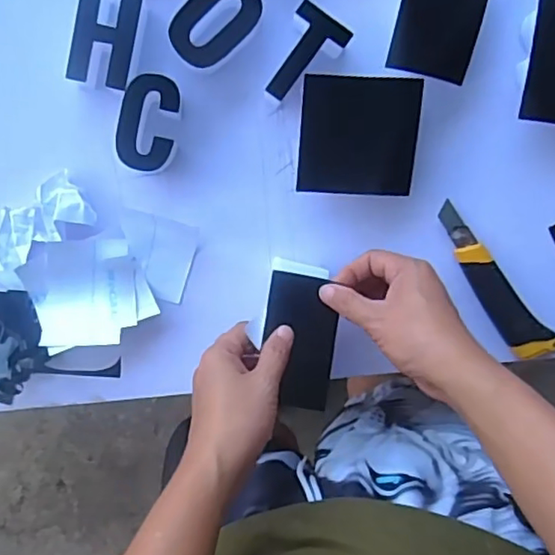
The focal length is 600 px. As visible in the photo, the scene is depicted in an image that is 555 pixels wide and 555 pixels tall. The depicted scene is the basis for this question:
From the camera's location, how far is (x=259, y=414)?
44.9 cm

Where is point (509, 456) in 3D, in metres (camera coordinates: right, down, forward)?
(0.148, 0.115, 0.404)

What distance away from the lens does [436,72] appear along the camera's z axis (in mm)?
540

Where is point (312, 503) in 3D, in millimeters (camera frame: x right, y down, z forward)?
(28, 191, 516)

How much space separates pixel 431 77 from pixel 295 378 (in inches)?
11.64

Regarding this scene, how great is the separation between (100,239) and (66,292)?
0.204 feet

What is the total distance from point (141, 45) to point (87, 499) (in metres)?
1.13

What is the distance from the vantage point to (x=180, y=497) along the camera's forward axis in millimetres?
405

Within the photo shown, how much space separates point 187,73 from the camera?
55.3 centimetres

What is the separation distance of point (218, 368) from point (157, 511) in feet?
0.39

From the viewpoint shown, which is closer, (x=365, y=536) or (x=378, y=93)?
(x=365, y=536)

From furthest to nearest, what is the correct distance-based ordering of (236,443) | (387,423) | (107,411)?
(107,411) > (387,423) > (236,443)

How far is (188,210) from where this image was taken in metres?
0.57

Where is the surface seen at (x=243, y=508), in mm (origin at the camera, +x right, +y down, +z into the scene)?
(-32, 207, 540)

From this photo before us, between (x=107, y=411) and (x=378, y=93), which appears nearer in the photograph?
(x=378, y=93)

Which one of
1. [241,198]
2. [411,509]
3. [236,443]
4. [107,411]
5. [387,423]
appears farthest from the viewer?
[107,411]

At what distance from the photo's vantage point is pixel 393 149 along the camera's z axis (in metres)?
0.54

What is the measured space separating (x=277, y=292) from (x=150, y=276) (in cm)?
13.2

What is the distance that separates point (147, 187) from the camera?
1.844 ft

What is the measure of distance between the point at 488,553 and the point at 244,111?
0.42m

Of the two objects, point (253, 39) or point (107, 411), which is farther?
point (107, 411)

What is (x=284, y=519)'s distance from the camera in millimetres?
498

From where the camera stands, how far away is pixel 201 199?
0.57 metres
